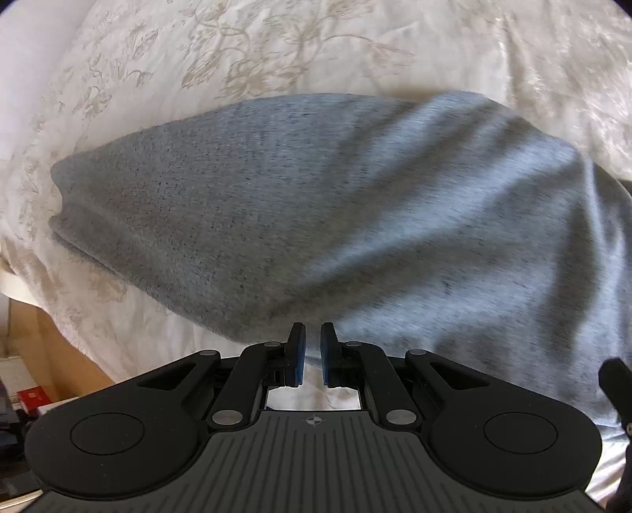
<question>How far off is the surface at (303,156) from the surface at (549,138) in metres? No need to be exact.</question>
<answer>0.18</answer>
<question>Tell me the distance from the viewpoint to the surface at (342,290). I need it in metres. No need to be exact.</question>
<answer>0.18</answer>
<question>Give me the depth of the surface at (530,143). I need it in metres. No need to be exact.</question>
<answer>0.15</answer>
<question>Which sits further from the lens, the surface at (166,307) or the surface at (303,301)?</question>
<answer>surface at (166,307)</answer>
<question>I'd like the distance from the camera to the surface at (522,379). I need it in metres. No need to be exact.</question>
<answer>0.14</answer>
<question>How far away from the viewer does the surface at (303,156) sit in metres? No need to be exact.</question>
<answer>0.20</answer>
